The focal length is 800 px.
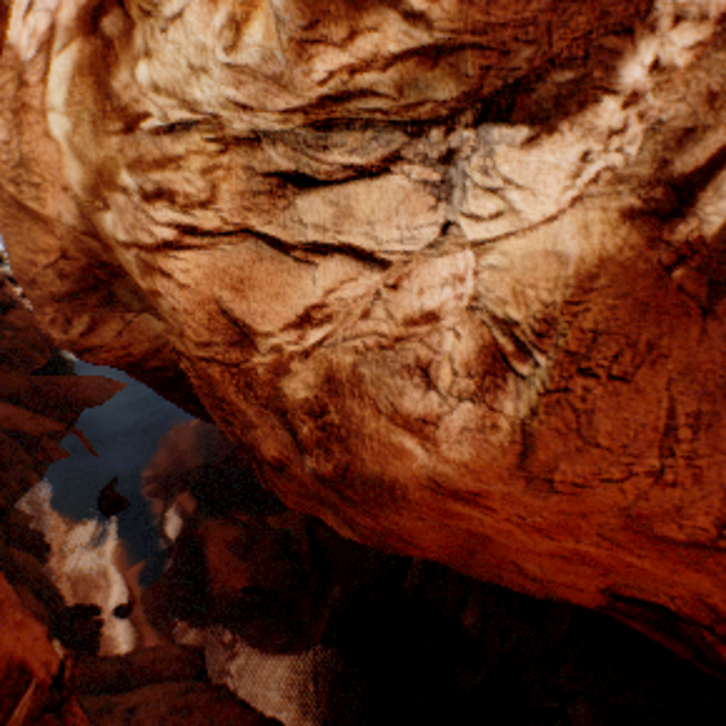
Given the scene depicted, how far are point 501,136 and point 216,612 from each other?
81.3 ft

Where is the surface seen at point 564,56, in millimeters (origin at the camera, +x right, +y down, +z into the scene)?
(3538, -5480, 14223)

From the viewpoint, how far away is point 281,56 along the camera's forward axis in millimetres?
15616

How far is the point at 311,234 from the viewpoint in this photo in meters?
15.3

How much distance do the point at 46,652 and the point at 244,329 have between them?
22.4 feet

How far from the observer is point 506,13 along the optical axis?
47.2ft

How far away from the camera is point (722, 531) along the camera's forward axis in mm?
13885

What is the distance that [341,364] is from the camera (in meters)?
15.2

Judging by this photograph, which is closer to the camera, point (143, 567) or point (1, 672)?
point (1, 672)

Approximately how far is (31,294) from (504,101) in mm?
13315

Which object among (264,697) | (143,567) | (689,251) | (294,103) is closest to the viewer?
(689,251)

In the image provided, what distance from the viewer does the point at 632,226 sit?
43.4 ft

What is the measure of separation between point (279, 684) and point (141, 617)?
6.62m

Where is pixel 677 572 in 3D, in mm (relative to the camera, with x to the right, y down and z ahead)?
(5444, 3614, 14552)

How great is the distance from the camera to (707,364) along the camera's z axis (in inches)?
526

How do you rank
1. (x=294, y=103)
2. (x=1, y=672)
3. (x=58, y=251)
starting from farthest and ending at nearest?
(x=58, y=251), (x=294, y=103), (x=1, y=672)

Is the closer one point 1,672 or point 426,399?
point 1,672

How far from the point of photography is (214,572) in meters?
35.0

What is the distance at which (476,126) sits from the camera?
14874mm

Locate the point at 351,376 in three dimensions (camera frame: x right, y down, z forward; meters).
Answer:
(-0.26, 0.22, 15.15)

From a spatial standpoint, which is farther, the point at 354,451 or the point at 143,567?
the point at 143,567

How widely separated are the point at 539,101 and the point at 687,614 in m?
9.88

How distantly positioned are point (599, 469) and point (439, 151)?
629cm
